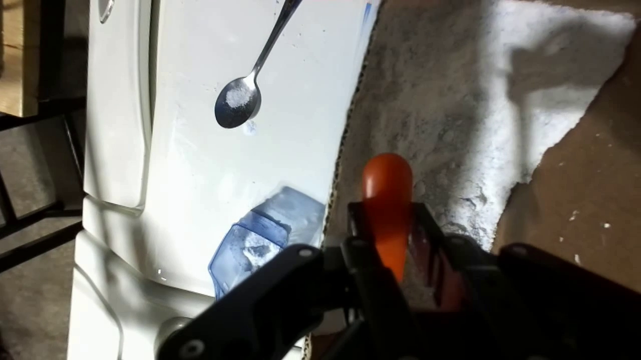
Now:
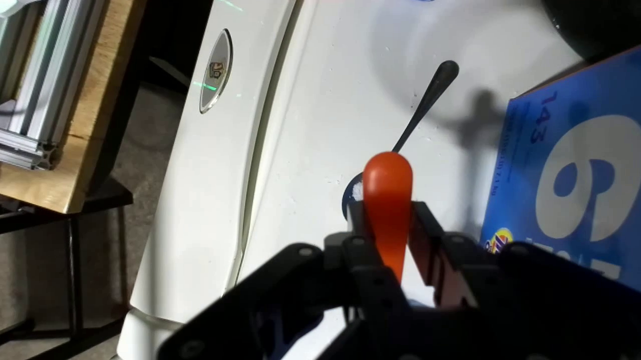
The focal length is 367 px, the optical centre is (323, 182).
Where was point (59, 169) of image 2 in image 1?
[5, 77]
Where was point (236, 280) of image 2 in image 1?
[150, 172]
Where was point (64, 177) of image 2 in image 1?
[11, 85]
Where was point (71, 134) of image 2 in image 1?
[5, 44]
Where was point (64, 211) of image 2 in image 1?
[20, 114]
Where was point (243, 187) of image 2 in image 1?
[140, 95]
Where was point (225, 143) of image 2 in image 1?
[121, 54]
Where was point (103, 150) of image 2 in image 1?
[43, 57]
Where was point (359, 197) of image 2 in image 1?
[233, 102]
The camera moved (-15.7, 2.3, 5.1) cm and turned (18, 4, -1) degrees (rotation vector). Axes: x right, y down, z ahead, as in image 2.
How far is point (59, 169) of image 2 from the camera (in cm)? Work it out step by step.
Same point in image 1: (5, 77)
Lens distortion: small
With the camera's turn undone = (5, 77) rotated by (-18, -4, 1) degrees = (-27, 186)
Parallax in x = -27 − 59 = -86 px
Pixels from centre = -27 − 323 = -350 px
Depth = (focal length × move right − pixels from centre × move ahead) ÷ parallax = (367 × (-15.7) − (-350) × 5.1) ÷ (-86) = (-5761.9 − (-1785)) ÷ (-86) = -3976.9 ÷ (-86) = 46.2 cm
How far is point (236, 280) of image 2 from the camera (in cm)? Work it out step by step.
Same point in image 1: (150, 172)
Lens distortion: small
With the camera's turn undone = (150, 172) rotated by (-18, -4, 1) degrees = (108, 289)
Parallax in x = 108 − 236 = -128 px
Pixels from centre = 108 − 323 = -215 px
Depth = (focal length × move right − pixels from centre × move ahead) ÷ parallax = (367 × (-15.7) − (-215) × 5.1) ÷ (-128) = (-5761.9 − (-1096.5)) ÷ (-128) = -4665.4 ÷ (-128) = 36.4 cm
